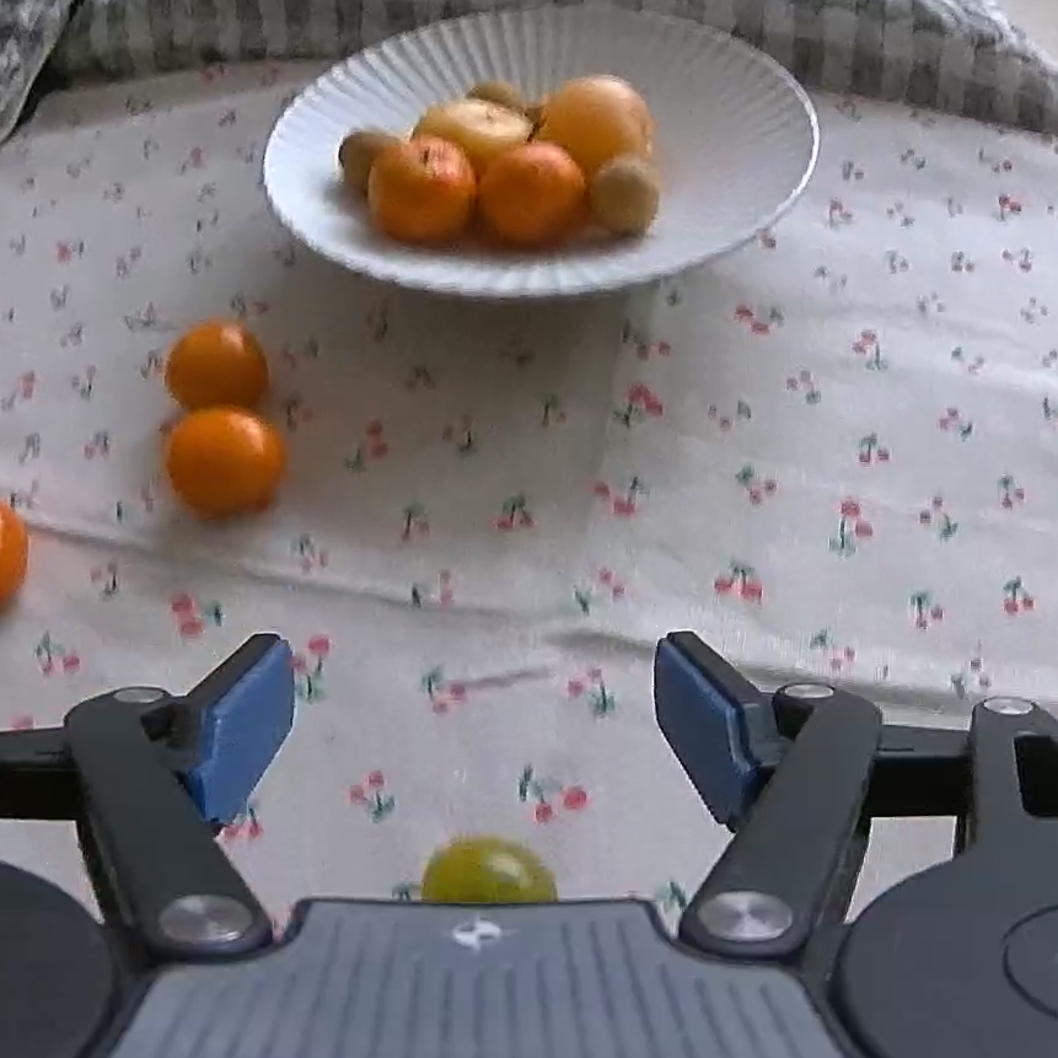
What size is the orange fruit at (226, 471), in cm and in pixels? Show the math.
True size ~ 3.4 cm
Edge pixels: (215, 407), (235, 514)
Apparent size = sqrt((235 - 215)**2 + (514 - 407)**2) = 109 px
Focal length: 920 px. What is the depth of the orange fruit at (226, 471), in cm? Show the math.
Depth = focal length * true size / apparent size = 920 * 3.4 / 109 = 28.7 cm
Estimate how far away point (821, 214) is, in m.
0.354
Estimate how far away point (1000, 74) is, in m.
0.376
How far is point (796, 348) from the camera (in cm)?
30.6
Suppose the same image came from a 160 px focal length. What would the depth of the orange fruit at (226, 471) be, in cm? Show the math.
Depth = focal length * true size / apparent size = 160 * 3.4 / 109 = 5.0 cm
